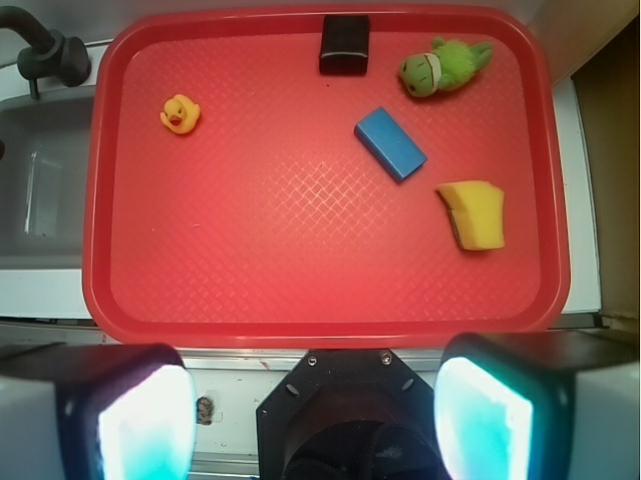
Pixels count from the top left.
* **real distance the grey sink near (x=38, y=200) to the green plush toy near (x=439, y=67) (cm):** 38.7
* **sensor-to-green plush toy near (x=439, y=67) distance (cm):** 27.0
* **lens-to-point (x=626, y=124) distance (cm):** 25.1
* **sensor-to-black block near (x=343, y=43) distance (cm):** 28.2
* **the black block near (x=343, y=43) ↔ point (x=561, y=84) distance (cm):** 21.6
